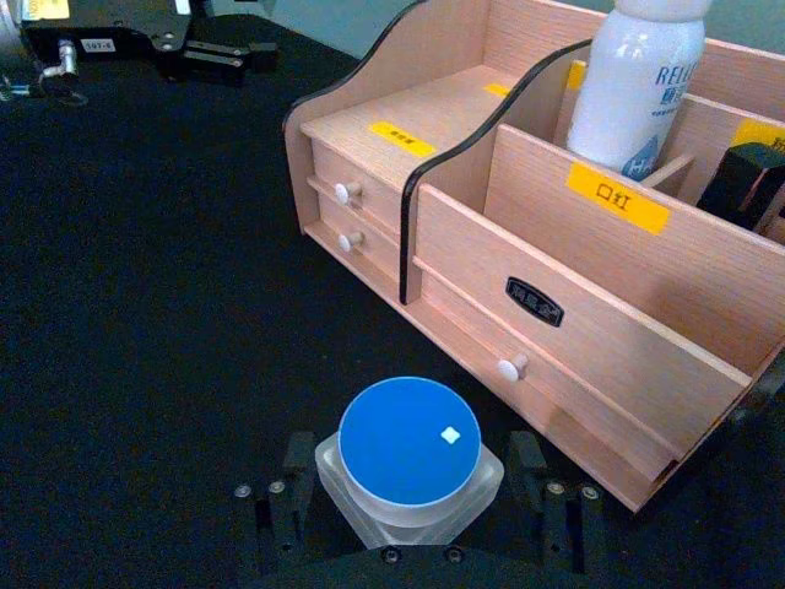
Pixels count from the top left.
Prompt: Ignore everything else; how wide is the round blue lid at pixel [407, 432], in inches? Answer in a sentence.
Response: Edge to edge, the round blue lid at pixel [407, 432] spans 2.1 inches.

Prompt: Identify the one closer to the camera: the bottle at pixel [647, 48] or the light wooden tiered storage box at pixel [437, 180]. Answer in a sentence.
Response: Of the bottle at pixel [647, 48] and the light wooden tiered storage box at pixel [437, 180], nearest the camera position is the bottle.

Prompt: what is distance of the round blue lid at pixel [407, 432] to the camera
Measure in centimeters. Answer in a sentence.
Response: Relative to the camera, the round blue lid at pixel [407, 432] sits at a depth of 18.3 centimeters.

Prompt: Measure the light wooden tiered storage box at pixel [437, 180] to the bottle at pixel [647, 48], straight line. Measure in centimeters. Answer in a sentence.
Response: The bottle at pixel [647, 48] lies at a distance from the light wooden tiered storage box at pixel [437, 180] of about 10.6 centimeters.

